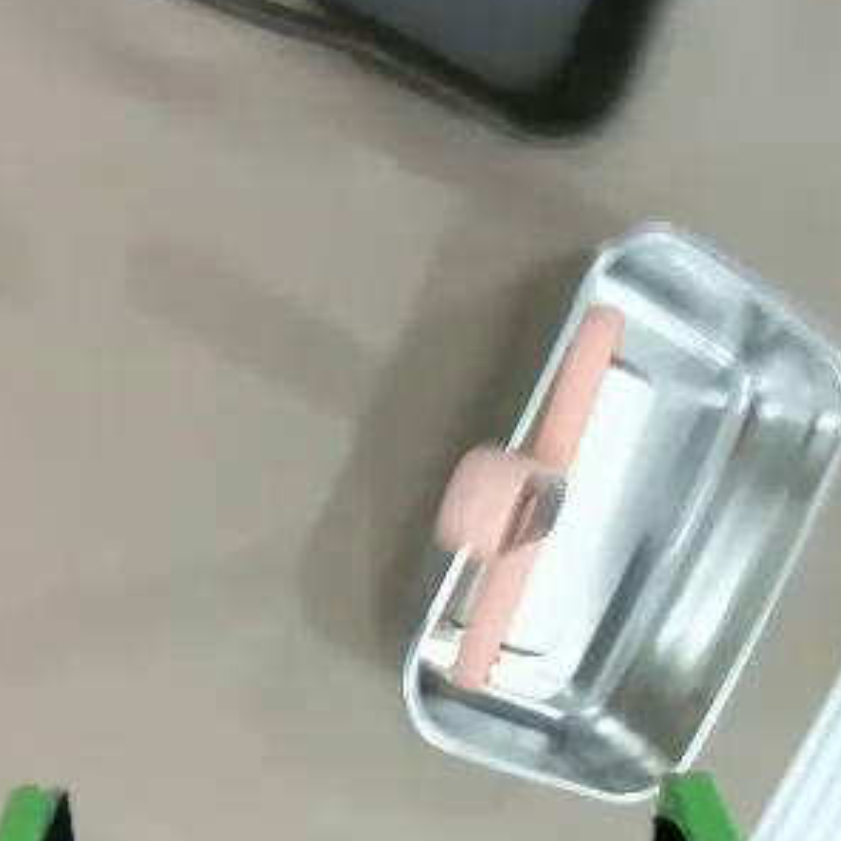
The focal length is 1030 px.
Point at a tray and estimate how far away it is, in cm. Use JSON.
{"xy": [703, 470], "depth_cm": 39.7}
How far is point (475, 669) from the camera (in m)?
0.34
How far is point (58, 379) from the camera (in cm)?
32.6
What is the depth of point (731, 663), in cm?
36.0
